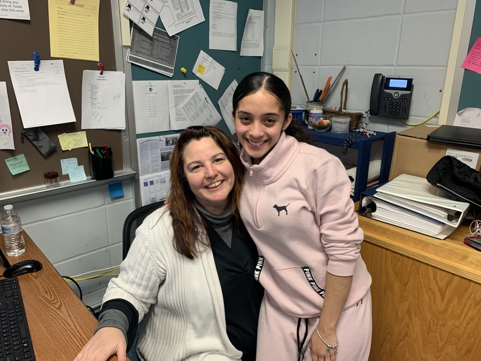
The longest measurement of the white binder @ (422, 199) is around 0.30 m.
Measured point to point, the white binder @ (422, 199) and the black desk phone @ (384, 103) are 0.58 m apart.
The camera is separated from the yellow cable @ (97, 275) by 2.18 m.
